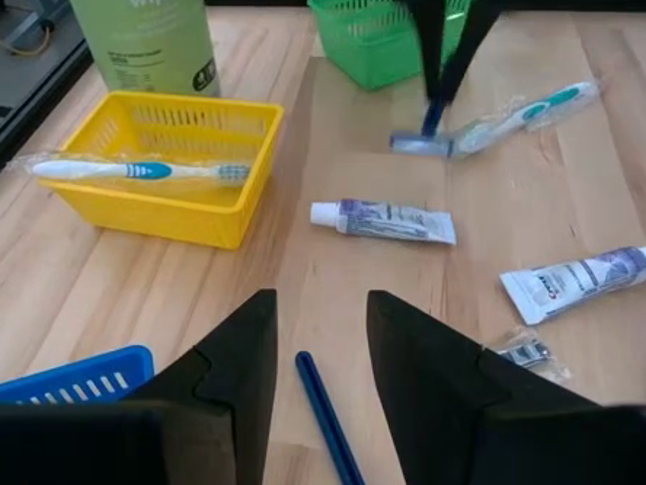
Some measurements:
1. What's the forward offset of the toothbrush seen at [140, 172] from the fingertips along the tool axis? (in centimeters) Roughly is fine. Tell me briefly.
24 centimetres forward.
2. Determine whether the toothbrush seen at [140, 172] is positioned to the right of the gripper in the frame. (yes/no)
No.
